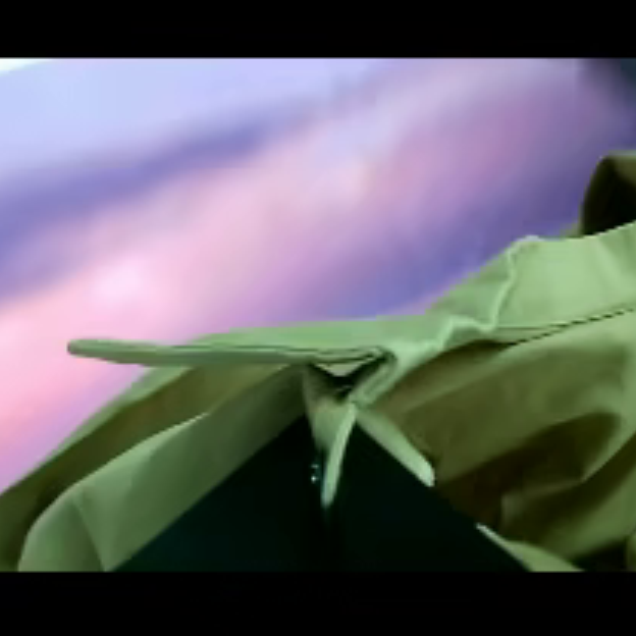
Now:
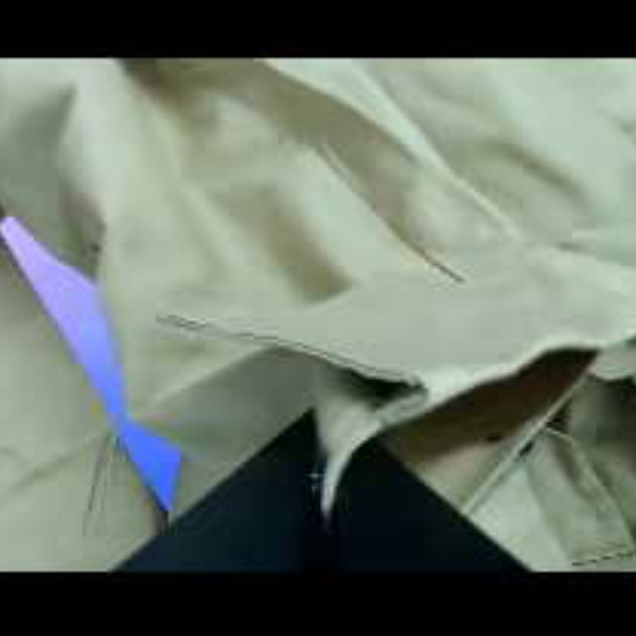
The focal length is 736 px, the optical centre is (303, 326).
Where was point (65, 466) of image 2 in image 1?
out of view
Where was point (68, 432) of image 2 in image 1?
out of view
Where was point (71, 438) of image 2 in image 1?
out of view
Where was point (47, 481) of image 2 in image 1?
out of view
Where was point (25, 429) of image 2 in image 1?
out of view
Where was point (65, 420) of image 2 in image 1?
out of view
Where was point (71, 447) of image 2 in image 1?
out of view
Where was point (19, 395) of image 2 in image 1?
out of view
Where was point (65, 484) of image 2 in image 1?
out of view
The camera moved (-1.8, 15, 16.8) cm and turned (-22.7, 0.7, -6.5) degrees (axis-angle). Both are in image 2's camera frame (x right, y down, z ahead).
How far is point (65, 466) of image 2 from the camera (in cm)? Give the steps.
Match in image 1: out of view, so can't triangulate
Estimated depth ≈ 34.9 cm
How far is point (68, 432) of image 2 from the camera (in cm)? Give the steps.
Match in image 1: out of view, so can't triangulate
Estimated depth ≈ 35.1 cm
